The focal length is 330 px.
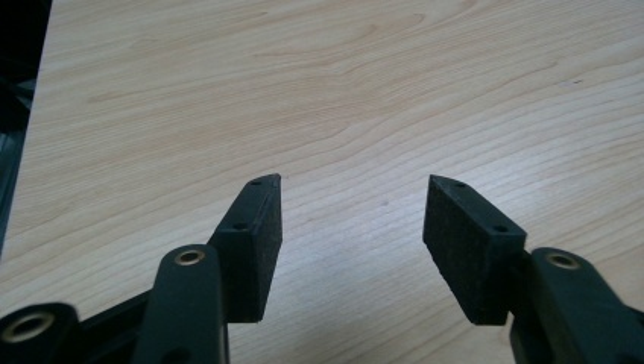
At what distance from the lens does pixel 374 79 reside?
224 mm

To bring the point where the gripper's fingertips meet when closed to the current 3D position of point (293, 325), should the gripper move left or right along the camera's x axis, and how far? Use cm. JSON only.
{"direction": "left", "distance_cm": 2.1}

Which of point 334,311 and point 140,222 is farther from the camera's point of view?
point 140,222

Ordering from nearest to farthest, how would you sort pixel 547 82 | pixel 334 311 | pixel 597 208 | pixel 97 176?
1. pixel 334 311
2. pixel 597 208
3. pixel 97 176
4. pixel 547 82

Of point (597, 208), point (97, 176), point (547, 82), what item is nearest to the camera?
point (597, 208)

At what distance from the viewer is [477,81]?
219 millimetres

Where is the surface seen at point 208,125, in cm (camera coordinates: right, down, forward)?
(-7.1, -3.6, 20.5)

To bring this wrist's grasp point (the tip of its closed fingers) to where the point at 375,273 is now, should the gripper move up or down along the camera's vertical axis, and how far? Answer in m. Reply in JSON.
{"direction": "down", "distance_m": 0.033}

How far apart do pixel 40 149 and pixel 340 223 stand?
0.189 metres

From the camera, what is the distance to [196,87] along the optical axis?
0.744 ft

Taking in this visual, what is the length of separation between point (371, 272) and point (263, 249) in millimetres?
79

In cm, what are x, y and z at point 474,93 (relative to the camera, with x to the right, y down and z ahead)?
(9.8, -5.8, 21.2)

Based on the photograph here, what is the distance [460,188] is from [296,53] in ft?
0.623

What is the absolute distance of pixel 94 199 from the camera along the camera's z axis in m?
0.176

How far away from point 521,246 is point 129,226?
6.68 inches

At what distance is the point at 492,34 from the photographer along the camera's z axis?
0.249 meters

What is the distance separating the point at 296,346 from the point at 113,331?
0.275 ft

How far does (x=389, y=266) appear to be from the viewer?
148 millimetres

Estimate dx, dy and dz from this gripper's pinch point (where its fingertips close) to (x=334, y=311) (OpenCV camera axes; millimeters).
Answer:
(-4, 47, 25)

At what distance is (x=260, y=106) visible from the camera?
213 millimetres

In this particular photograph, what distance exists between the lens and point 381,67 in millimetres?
230

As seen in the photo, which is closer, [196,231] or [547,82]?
[196,231]

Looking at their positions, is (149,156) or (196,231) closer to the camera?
(196,231)

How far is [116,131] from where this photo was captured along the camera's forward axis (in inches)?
8.08

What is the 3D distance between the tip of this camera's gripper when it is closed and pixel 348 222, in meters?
0.050

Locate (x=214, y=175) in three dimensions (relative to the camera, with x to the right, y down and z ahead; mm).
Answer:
(-59, -4, 182)
